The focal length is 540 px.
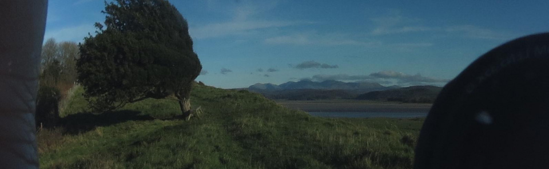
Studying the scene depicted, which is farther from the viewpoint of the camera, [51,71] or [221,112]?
[51,71]

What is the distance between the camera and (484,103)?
1.94 metres

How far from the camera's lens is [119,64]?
23359mm

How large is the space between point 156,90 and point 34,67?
874 inches

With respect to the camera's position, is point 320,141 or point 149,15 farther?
point 149,15

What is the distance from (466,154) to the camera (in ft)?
6.44

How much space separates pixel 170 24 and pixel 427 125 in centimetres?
2489

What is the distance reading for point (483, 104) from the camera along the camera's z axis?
194 centimetres

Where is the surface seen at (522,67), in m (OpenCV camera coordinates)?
(0.87, -0.06, 1.90)

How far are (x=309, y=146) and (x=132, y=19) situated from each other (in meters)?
15.4

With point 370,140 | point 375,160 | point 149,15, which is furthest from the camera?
point 149,15

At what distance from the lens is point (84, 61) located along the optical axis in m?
23.3

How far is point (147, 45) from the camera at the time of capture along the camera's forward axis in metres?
24.0

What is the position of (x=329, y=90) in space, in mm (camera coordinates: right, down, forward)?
(3775, 395, 37625)

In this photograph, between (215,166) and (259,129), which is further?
(259,129)

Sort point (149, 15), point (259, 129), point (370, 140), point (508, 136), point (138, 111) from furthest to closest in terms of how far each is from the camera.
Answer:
point (138, 111), point (149, 15), point (259, 129), point (370, 140), point (508, 136)

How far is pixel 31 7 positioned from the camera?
2.97 meters

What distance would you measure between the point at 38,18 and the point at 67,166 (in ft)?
31.2

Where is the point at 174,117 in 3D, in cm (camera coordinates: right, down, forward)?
(-511, 167, 2788)

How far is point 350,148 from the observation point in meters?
10.9

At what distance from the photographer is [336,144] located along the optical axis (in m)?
11.7

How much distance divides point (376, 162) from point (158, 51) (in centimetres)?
1686

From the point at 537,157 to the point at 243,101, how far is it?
30.8m
